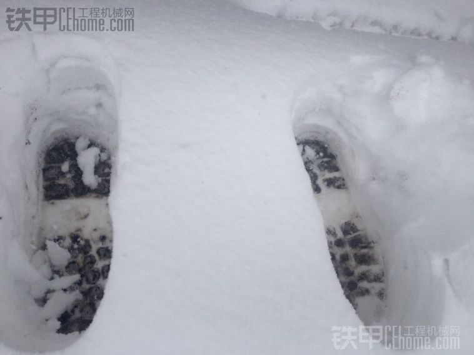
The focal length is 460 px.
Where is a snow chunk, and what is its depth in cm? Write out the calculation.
Position in the image: (89, 166)
Endpoints: (89, 148), (92, 189)
Size in pixels = √((92 - 89)² + (189 - 148)²) = 41 px
Actual size ≈ 5.9 cm
Depth = focal length × actual size / size in pixels = 460 × 5.9 / 41 = 66.2 cm
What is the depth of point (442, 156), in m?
0.587
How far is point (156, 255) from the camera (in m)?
0.477
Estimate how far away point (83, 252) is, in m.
0.622
